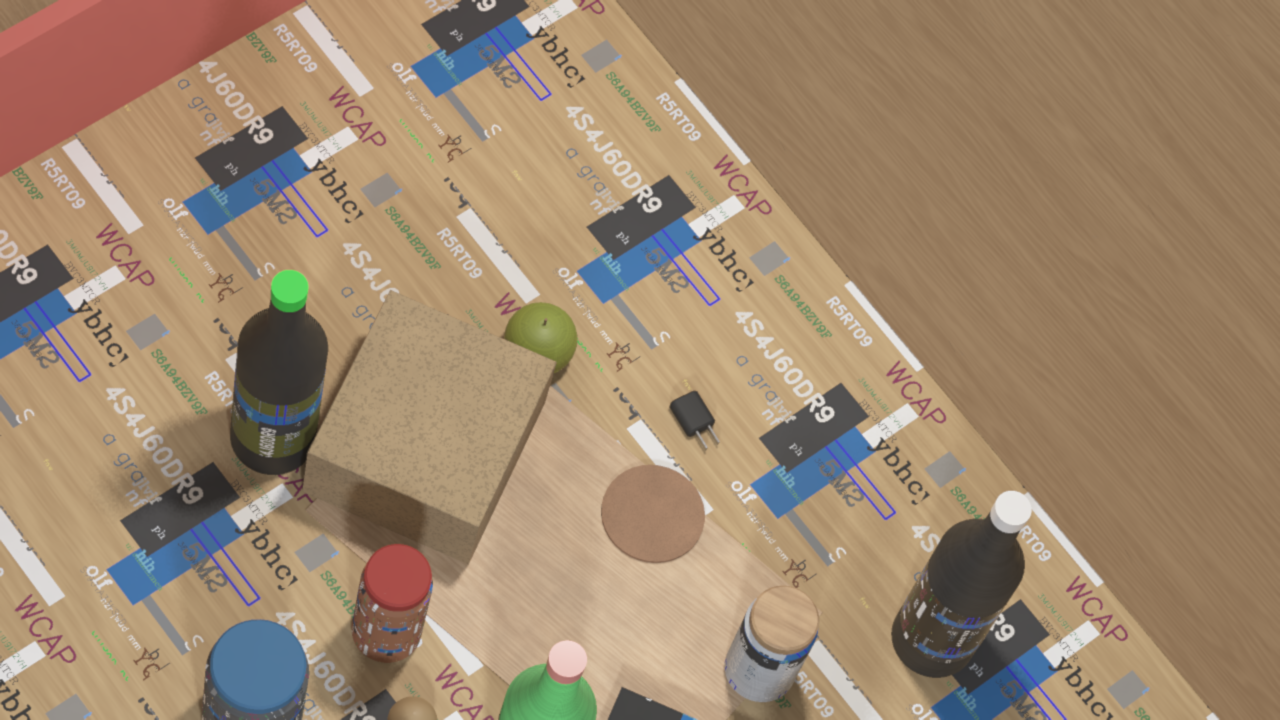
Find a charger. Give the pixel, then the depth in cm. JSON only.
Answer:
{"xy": [693, 416], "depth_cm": 312.0}

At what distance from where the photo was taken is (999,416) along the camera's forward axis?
418.3 centimetres

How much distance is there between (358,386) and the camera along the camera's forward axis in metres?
3.004

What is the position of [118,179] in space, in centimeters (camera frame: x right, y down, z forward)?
(-47.5, -16.4, 315.7)

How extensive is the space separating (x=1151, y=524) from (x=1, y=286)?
5.271ft

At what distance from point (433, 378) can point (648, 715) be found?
347 millimetres

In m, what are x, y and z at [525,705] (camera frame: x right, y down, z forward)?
(-0.091, 0.276, 2.770)

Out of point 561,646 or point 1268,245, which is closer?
point 561,646

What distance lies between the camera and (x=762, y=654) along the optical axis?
9.608ft

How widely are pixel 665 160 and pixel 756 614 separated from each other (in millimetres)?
522

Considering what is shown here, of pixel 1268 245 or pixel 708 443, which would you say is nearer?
pixel 708 443

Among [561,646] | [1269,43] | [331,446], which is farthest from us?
[1269,43]

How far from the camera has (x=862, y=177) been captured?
4296 millimetres

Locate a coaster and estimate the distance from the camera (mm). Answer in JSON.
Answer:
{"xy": [653, 513], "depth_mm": 3086}

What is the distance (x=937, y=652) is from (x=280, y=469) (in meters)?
0.597

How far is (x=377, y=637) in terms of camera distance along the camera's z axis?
2.940 meters

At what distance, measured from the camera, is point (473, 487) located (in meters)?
2.979

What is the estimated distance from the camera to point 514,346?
9.979ft

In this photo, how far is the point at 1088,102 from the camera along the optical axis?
438.9cm
